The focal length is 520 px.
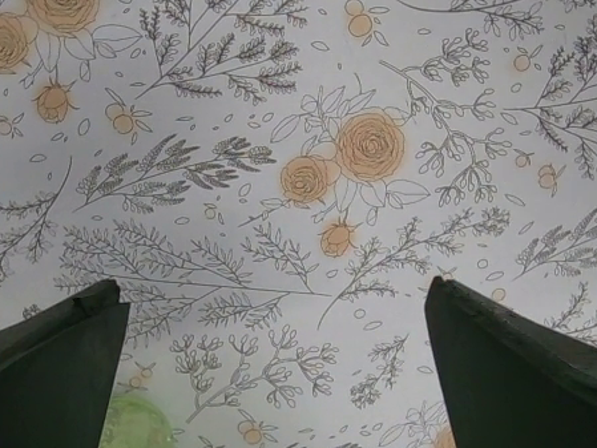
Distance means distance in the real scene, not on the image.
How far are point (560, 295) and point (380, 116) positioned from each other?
15.8 centimetres

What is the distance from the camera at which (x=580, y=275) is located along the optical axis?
1.058 ft

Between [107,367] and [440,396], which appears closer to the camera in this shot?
[107,367]

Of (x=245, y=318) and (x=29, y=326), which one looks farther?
(x=245, y=318)

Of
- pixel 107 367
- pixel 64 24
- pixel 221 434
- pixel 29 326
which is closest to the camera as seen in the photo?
pixel 29 326

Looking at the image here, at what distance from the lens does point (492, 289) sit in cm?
31.9

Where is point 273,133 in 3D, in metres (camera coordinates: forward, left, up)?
(0.289, 0.014, 0.050)

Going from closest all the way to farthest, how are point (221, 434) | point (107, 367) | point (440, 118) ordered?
point (107, 367)
point (440, 118)
point (221, 434)

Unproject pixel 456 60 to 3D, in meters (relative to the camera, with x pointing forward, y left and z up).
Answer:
(0.291, -0.087, 0.090)

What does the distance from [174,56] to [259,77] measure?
4.6 cm

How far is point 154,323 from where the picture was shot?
302 mm

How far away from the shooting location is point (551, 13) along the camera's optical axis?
29.2 centimetres

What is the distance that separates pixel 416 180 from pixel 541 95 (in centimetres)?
8.5

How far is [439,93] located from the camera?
294mm

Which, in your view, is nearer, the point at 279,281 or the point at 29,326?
the point at 29,326

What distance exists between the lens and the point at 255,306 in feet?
1.00

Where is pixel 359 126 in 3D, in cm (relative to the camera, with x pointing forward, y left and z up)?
(29.3, -3.4, 5.4)

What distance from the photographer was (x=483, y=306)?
0.12 metres

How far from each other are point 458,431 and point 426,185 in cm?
19.7

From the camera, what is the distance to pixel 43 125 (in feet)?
0.91

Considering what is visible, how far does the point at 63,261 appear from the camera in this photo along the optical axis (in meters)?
0.29

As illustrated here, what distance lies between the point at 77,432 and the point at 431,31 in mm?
260

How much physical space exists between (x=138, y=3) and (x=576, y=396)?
0.27 meters
